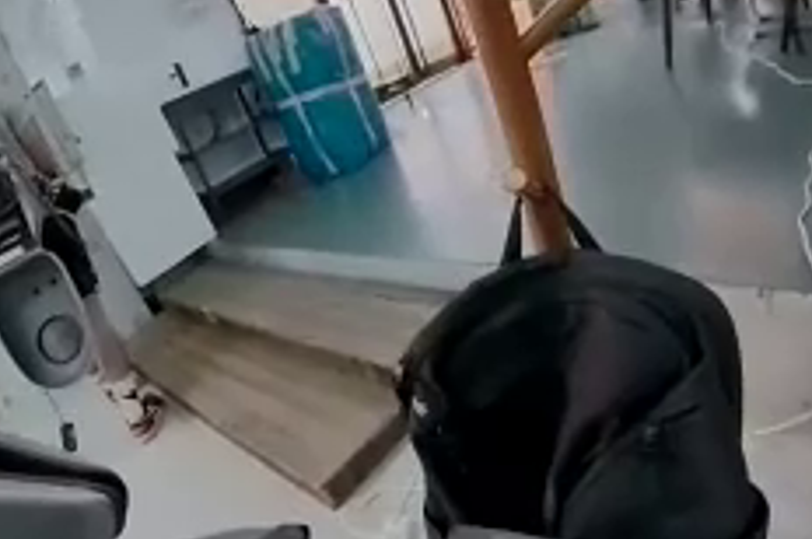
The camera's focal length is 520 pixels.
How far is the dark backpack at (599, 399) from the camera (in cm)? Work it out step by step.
Real size ≈ 25.9 cm
Edge pixels: (399, 392), (739, 404)
Size in pixels = √((739 − 399)² + (404 − 392)²) = 340 px
Distance = focal length × real size / size in pixels = 520 × 25.9 / 340 = 39.6 cm
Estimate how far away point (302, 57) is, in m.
2.668
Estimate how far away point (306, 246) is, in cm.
214.6
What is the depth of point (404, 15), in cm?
424.9
